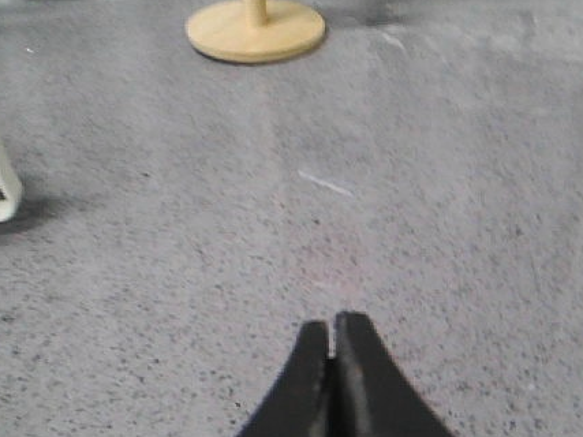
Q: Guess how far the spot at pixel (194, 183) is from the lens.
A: About 431 mm
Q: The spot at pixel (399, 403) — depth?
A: About 85 mm
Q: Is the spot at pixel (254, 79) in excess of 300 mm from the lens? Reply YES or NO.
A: YES
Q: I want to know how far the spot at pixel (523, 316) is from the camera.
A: About 319 mm
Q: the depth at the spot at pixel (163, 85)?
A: About 554 mm
